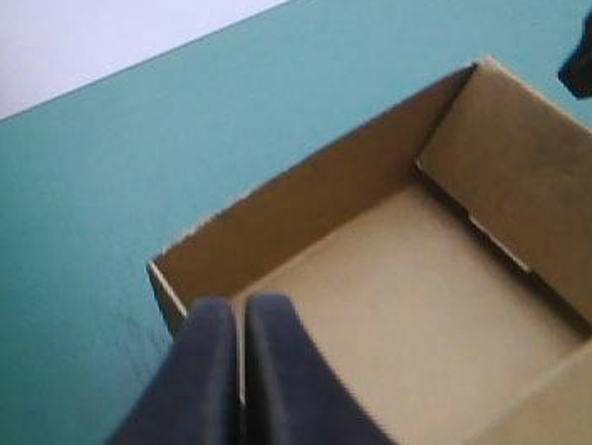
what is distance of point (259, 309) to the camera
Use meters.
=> 0.114
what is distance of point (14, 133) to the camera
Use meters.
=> 0.731
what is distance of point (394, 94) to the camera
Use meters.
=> 0.726
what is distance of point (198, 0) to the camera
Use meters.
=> 1.484
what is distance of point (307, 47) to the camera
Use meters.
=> 0.769
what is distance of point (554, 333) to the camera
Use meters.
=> 0.587
